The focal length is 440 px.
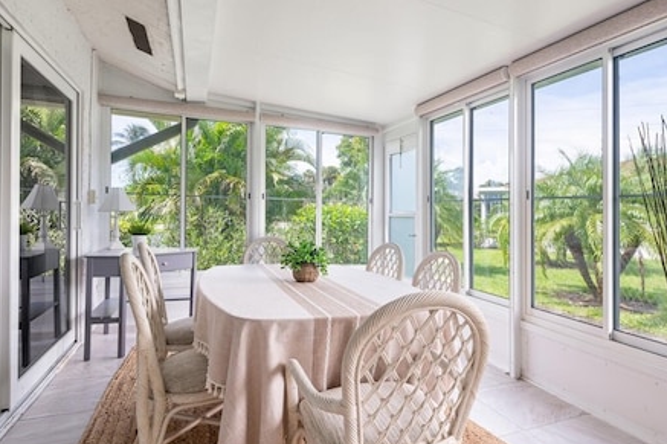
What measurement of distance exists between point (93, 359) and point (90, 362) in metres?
0.07

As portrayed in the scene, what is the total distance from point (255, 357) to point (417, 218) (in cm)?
329

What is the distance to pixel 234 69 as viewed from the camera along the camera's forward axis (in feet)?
13.0

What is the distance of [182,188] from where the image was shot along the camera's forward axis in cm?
477

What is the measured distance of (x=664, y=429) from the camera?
81.2 inches

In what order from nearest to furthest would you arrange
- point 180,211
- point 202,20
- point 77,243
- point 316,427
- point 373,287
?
point 316,427 < point 373,287 < point 202,20 < point 77,243 < point 180,211

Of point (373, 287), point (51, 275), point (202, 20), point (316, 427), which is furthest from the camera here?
point (51, 275)

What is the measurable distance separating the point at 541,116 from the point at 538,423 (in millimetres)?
1985

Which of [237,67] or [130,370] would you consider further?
[237,67]

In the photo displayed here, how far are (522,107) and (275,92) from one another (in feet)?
8.11

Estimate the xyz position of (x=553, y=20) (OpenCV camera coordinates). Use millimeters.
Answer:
(1269, -1163, 2390)

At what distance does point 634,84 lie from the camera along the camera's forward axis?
2335 mm

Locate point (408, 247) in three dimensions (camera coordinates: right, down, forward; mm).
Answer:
(872, 291, 5021)

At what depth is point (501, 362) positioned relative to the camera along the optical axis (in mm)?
3248

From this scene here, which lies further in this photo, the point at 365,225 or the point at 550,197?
the point at 365,225

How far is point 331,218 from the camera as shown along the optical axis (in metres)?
5.36

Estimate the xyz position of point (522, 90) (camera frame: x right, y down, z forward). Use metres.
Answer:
(1.39, -0.96, 3.08)

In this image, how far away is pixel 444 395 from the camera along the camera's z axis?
1344 mm

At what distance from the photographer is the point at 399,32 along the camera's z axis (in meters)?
2.82

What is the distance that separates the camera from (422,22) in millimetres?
2622

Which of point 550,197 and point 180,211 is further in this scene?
point 180,211

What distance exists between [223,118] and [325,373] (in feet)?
12.4

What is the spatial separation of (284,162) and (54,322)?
2.66 metres
